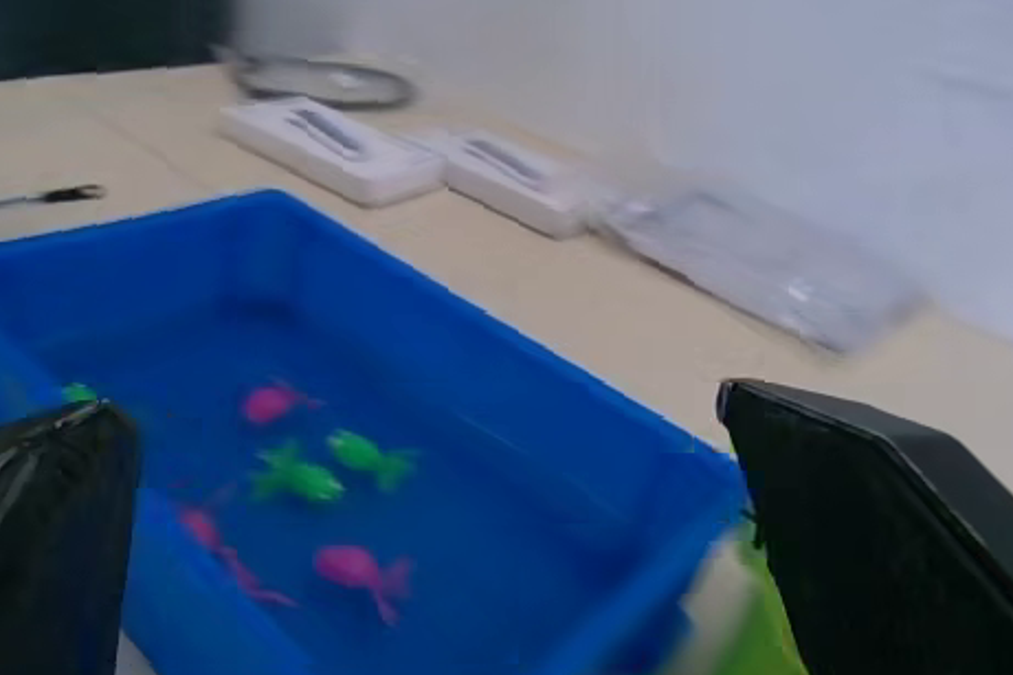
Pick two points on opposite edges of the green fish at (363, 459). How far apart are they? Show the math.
Physical size ≈ 3.7 cm
Endpoints: (329, 449), (409, 474)
Apparent size = √((409 - 329)² + (474 - 449)²) = 84 px
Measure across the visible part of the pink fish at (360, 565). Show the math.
Physical size ≈ 3.3 cm
Endpoints: (333, 545), (404, 597)
Apparent size = √((404 - 333)² + (597 - 545)²) = 88 px
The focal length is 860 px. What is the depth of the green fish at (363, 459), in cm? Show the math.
Depth = focal length · physical size / apparent size = 860 · 3.7 / 84 = 37.9 cm
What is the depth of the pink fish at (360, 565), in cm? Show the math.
Depth = focal length · physical size / apparent size = 860 · 3.3 / 88 = 32.2 cm
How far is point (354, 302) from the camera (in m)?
0.44
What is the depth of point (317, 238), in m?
0.45
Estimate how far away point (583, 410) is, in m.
0.35
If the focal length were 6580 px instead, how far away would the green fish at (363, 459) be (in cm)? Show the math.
Depth = focal length · physical size / apparent size = 6580 · 3.7 / 84 = 289.8 cm
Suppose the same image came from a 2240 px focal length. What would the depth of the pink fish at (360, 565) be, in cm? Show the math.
Depth = focal length · physical size / apparent size = 2240 · 3.3 / 88 = 84.0 cm
